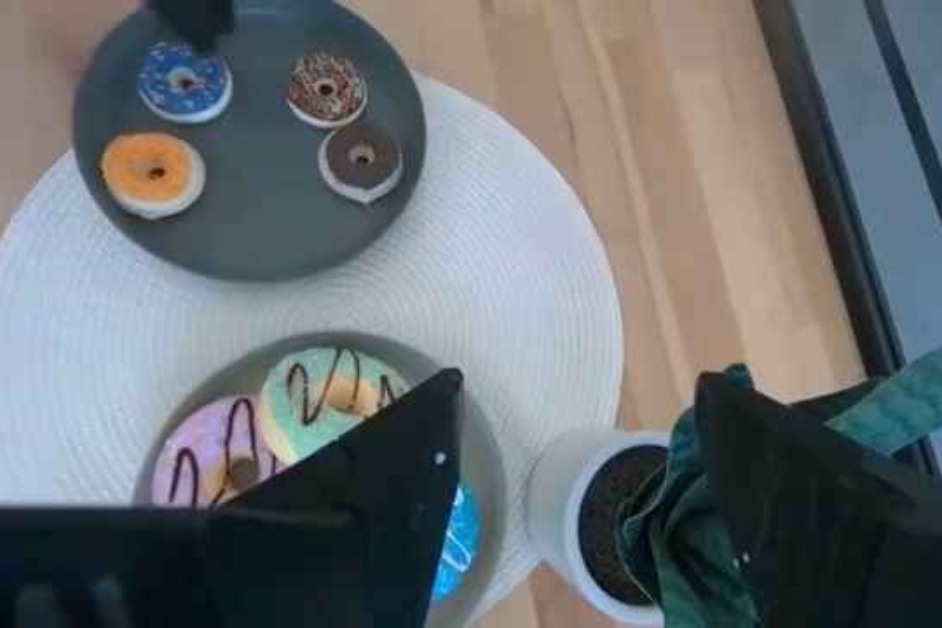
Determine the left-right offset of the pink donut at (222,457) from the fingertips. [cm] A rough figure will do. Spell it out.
left sixteen centimetres
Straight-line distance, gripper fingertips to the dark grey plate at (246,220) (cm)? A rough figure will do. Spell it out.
thirty centimetres
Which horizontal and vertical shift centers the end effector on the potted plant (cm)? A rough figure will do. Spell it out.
right eleven centimetres / down four centimetres
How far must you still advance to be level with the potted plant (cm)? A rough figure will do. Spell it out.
seven centimetres
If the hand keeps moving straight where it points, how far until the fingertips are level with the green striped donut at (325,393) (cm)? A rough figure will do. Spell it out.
fifteen centimetres
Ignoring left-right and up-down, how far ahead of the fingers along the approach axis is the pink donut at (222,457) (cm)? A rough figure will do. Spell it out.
fourteen centimetres
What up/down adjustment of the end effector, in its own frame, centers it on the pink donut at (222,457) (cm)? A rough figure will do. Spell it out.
down eleven centimetres
